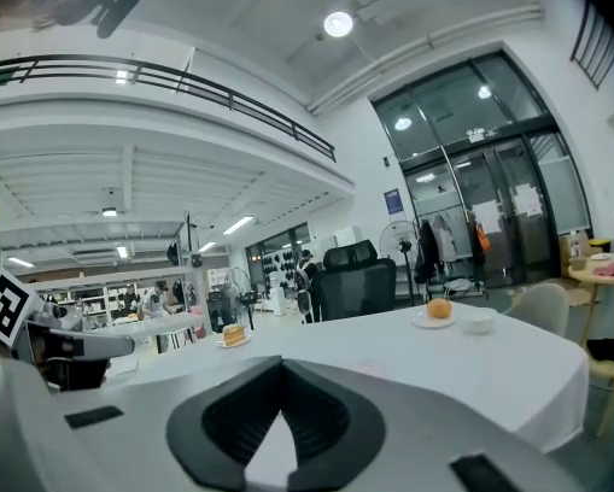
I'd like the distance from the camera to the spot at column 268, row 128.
The camera is 218.1 cm from the spot at column 268, row 128.
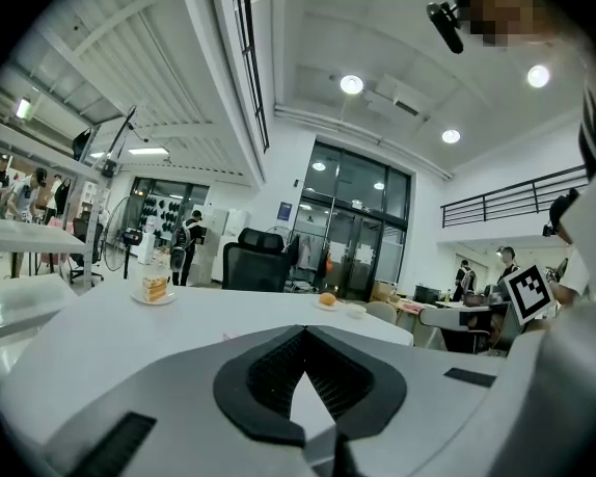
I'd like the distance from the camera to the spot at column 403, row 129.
The camera is 371.7 cm from the spot at column 403, row 129.
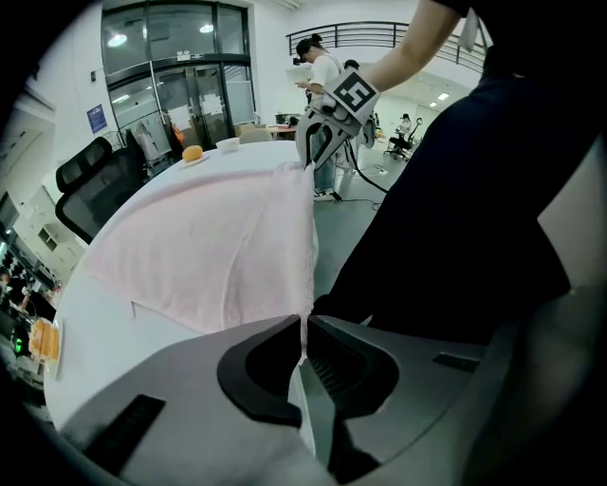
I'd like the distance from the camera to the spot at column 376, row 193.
The camera is 172.0 cm from the spot at column 376, row 193.
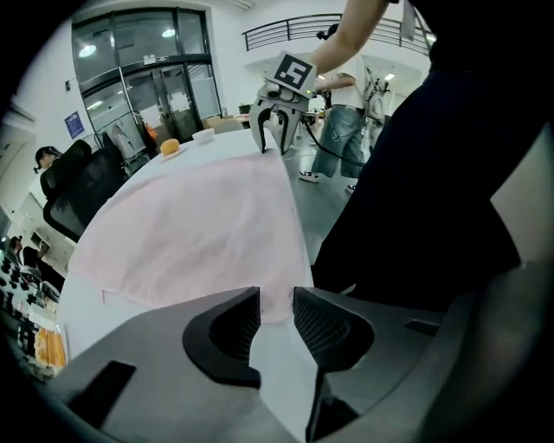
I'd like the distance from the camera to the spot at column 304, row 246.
The camera is 14.7 cm from the spot at column 304, row 246.
